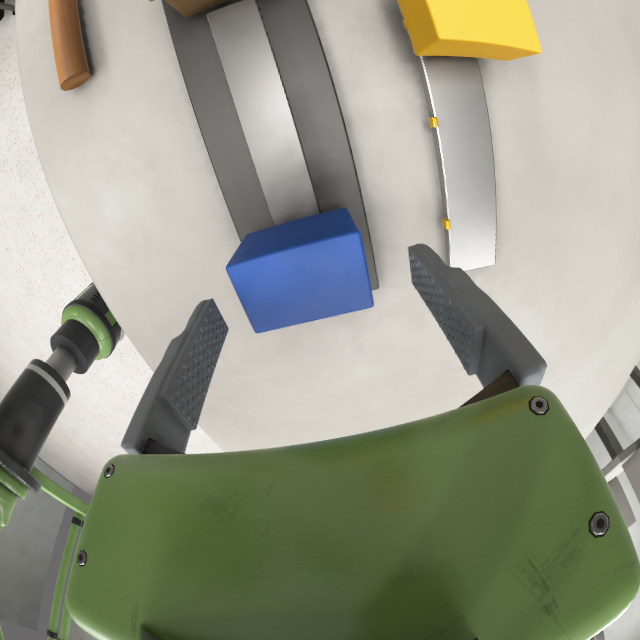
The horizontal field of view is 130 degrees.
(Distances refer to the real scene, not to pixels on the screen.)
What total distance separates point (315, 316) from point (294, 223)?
0.060 m

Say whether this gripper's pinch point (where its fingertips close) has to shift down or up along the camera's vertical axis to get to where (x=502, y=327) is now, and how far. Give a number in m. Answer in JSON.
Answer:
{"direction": "down", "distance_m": 0.018}

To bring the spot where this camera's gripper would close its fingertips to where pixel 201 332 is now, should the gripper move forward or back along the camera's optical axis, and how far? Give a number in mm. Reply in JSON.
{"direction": "back", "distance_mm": 19}

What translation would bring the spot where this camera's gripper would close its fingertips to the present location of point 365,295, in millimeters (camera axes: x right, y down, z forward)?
(28, 3, 2)

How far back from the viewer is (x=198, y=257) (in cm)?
22.4

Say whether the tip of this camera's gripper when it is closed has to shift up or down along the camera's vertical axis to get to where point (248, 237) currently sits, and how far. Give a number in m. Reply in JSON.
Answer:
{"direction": "up", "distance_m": 0.036}

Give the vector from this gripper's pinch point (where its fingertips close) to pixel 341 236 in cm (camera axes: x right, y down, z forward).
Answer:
(1.5, -2.4, -1.6)

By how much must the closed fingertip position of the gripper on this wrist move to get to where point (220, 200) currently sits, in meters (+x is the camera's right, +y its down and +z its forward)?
(-0.073, -0.077, 0.052)

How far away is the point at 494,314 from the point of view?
7.7cm

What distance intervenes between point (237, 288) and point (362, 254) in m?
0.066

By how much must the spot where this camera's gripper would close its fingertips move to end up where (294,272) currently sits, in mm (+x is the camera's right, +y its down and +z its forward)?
(-8, -8, -7)

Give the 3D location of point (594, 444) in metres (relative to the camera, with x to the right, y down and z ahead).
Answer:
(3.184, 1.444, 1.931)

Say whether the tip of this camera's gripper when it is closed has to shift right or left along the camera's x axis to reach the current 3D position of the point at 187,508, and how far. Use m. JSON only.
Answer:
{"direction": "left", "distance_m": 0.020}

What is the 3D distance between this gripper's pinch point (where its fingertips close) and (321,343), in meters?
0.143

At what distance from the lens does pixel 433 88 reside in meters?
0.141

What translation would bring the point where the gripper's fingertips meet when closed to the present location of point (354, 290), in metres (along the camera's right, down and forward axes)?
(0.022, 0.000, 0.000)

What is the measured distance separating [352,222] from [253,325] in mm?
78

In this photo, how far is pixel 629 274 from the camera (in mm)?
235

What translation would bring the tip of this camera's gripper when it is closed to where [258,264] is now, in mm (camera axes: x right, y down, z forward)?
(-26, -12, -10)

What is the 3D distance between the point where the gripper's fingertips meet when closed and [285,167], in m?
0.088
